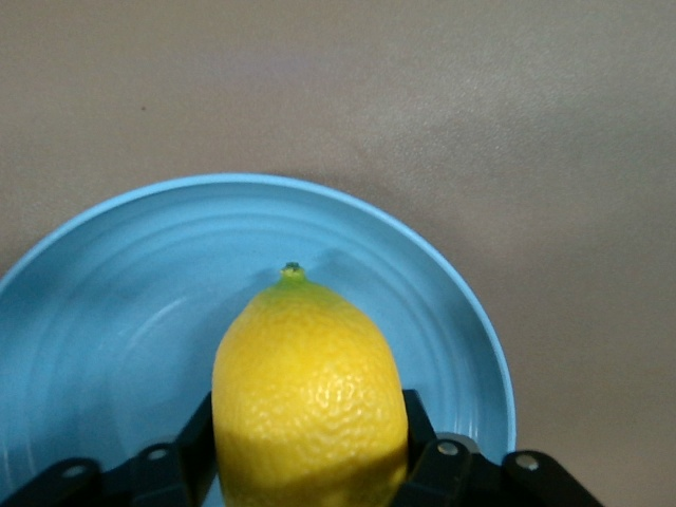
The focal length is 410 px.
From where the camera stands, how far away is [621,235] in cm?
17.1

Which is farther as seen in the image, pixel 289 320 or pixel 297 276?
pixel 297 276

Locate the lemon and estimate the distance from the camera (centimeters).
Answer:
[310,380], 10.8 centimeters

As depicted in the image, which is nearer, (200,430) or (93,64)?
(200,430)

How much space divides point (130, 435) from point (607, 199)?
0.702 ft

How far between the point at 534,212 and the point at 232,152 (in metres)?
0.123

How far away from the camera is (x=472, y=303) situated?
0.156 m

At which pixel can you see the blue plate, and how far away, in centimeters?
(107, 317), 14.7 centimeters

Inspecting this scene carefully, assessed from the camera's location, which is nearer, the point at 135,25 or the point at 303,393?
the point at 303,393

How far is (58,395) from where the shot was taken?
5.81 inches

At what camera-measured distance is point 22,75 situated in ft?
0.475

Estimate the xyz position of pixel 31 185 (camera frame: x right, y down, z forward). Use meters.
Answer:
(-0.114, -0.026, 0.149)

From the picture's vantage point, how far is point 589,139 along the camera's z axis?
16.5 cm

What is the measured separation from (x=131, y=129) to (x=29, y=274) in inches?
2.39

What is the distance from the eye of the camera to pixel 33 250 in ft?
0.424

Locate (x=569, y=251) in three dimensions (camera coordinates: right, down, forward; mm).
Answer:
(96, -1, 170)

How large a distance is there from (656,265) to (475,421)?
103 mm

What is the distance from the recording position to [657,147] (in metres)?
0.167

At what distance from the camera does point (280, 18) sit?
14.9cm
